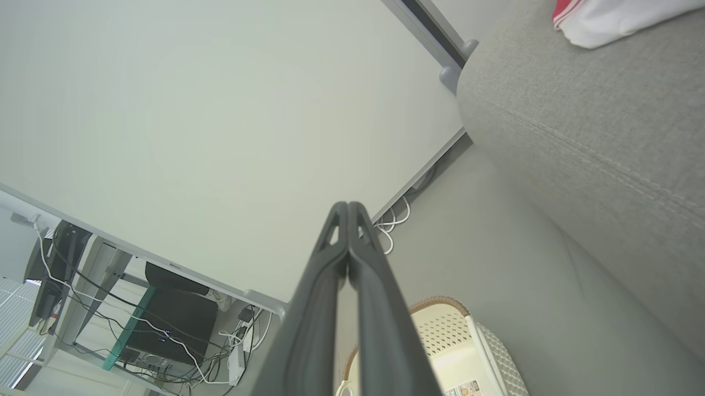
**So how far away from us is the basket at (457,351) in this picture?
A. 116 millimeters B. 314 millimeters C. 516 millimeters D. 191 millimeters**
C

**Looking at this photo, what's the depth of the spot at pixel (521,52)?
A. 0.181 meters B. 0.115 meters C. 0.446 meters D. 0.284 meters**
D

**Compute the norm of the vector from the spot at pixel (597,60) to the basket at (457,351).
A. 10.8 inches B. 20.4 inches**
B

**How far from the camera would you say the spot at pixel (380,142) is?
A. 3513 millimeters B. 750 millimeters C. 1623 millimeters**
B

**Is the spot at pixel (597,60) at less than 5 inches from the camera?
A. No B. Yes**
A

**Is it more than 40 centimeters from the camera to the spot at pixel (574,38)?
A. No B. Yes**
A

